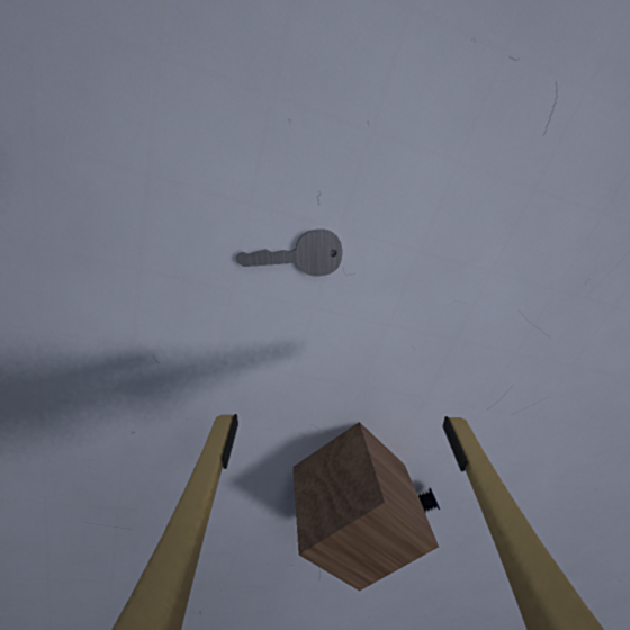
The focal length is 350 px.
Of the two, pixel column 126, row 367 and pixel column 173, row 114, the one nearest the camera is pixel column 173, row 114.
Comparing the block seen at column 359, row 510 and pixel column 501, row 615, the more distant object is pixel column 501, row 615.
The key seen at column 304, row 253 has a depth from the camera of 0.171 metres.
From the key seen at column 304, row 253 to pixel column 253, row 329 it is 0.051 metres.
The depth of pixel column 251, row 235 is 0.168 metres.
Looking through the camera, pixel column 253, row 329 is about 0.190 metres away.
